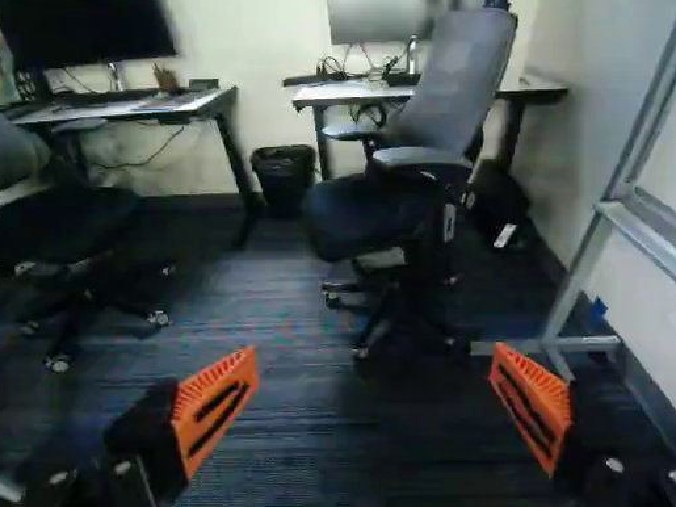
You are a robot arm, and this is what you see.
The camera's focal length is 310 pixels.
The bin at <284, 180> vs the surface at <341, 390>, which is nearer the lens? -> surface at <341, 390>
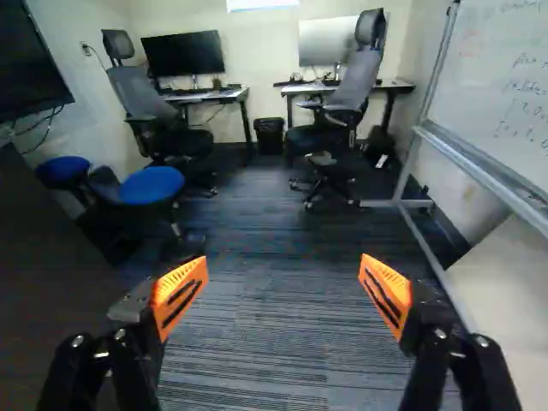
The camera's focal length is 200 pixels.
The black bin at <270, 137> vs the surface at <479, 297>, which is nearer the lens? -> surface at <479, 297>
